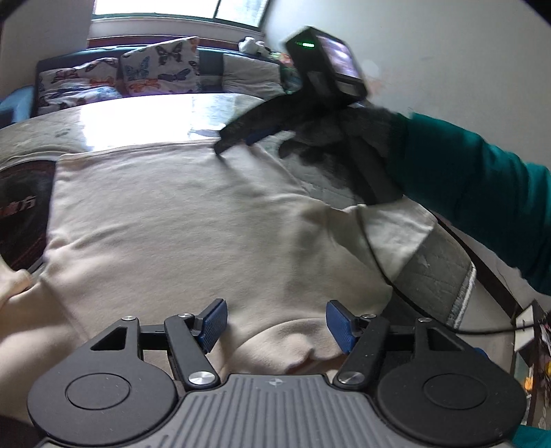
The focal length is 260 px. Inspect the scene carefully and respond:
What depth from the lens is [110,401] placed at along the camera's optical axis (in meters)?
0.043

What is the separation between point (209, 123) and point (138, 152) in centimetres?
17.4

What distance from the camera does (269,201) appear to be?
0.851 ft

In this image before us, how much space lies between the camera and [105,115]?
34.2 cm

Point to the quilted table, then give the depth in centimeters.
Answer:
(437, 262), 29.4 centimeters

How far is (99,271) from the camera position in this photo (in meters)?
0.145

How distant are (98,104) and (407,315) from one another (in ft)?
2.053

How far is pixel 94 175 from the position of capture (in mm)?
216

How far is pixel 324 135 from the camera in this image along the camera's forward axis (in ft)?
0.751

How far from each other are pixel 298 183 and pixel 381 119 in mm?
133

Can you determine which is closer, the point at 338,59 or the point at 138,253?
the point at 138,253

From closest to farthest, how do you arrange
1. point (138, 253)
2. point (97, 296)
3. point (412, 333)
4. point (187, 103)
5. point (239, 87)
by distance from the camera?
point (412, 333), point (97, 296), point (138, 253), point (187, 103), point (239, 87)

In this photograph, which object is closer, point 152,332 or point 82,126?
point 152,332

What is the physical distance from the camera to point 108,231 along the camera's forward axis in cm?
17.4

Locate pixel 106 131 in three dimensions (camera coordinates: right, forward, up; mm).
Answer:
(-263, 301, 171)

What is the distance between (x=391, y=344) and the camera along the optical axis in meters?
0.088

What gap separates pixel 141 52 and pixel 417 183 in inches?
78.05

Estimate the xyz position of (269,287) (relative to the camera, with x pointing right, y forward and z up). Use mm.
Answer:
(-6, 183, -33)
